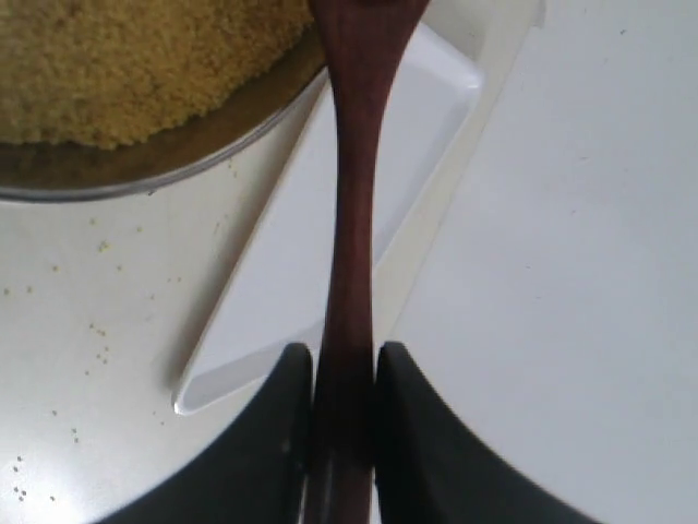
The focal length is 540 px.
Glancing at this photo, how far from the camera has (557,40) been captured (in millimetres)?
421

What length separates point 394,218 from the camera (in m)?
0.43

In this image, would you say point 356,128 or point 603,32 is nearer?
point 356,128

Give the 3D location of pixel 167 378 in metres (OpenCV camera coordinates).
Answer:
(-0.101, 0.079, 0.305)

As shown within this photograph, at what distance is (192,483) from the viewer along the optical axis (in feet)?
0.22

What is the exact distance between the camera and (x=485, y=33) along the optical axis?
374 mm

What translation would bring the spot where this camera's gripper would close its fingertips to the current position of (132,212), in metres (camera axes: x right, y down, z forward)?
(-0.082, -0.042, 0.088)

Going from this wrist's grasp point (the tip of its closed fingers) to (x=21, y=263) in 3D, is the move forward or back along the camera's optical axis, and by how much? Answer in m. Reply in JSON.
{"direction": "forward", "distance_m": 0.062}

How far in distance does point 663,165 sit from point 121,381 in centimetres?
39.7

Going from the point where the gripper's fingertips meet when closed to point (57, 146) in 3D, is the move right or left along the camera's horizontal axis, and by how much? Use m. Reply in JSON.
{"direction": "left", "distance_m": 0.055}

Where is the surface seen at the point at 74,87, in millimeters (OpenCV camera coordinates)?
(-50, -28, 100)

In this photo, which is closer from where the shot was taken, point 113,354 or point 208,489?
point 208,489

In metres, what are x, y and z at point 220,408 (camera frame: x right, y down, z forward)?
(-0.091, 0.124, 0.393)

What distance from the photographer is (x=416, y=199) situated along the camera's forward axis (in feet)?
1.41

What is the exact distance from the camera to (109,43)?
0.10 m

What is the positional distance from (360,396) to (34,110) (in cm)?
7.8

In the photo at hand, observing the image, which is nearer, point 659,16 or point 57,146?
point 57,146

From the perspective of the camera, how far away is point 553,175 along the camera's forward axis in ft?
1.54

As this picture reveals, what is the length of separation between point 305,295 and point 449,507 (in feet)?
1.10

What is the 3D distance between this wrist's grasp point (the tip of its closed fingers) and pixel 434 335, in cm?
55.4

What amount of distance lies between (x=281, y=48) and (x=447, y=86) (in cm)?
25.5

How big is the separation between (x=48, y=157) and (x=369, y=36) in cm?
6.5

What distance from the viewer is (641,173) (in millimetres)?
420

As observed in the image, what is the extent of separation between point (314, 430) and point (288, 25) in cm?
9.5

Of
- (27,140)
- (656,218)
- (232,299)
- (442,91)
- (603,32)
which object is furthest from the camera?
(656,218)

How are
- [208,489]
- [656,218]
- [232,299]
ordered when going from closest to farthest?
[208,489], [232,299], [656,218]

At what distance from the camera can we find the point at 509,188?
0.50 metres
